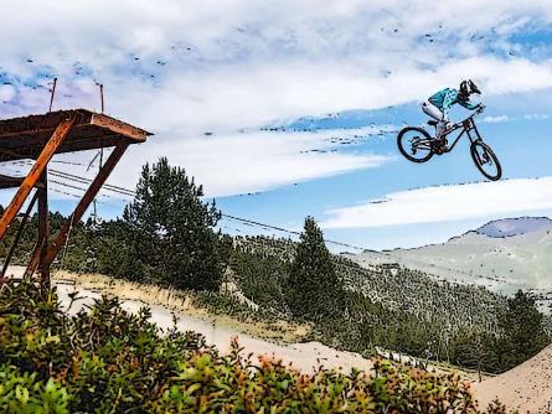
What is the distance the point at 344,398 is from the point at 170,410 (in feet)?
3.39

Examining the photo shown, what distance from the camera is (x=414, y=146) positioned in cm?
1104

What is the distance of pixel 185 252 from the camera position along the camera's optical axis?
35197 millimetres

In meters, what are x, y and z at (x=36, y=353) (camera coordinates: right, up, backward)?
(-1.53, -0.95, -4.15)

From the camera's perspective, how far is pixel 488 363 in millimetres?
31022

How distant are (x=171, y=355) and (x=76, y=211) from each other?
26.9ft

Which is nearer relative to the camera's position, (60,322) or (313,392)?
(313,392)

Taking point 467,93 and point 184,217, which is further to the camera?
point 184,217

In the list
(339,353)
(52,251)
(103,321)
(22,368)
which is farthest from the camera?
(339,353)

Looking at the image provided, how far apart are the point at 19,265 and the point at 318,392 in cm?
3008

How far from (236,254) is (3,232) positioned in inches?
2166

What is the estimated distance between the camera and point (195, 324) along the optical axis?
871 inches

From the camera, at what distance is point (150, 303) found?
2553 cm

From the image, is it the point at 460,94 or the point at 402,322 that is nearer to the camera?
the point at 460,94

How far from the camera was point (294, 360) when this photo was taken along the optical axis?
15.4 meters

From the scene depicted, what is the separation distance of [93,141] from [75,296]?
7782 millimetres

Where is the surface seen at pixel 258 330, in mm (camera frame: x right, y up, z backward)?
(-598, -4586, -22838)

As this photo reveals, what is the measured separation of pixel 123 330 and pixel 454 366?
26.1m

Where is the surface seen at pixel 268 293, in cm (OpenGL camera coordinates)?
(-47, -655, -4664)

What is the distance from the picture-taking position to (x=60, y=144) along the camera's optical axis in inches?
422

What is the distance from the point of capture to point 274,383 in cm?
374

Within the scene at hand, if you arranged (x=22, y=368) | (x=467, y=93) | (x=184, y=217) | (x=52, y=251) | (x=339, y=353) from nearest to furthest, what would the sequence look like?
1. (x=22, y=368)
2. (x=467, y=93)
3. (x=52, y=251)
4. (x=339, y=353)
5. (x=184, y=217)

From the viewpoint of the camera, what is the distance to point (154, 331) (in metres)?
4.87
